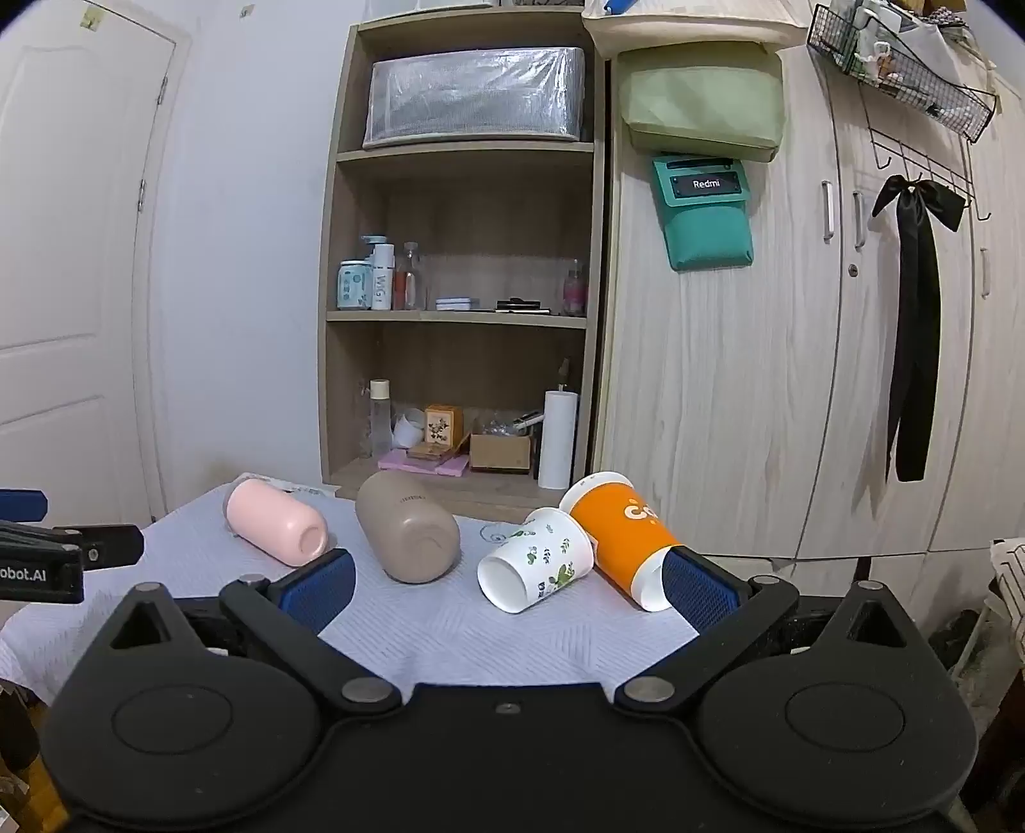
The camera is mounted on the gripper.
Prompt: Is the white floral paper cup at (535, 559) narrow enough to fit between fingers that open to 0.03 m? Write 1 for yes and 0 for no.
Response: 0

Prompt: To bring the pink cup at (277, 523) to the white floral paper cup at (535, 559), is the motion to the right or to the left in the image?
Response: right

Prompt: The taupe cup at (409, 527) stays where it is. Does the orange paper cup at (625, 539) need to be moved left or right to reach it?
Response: left

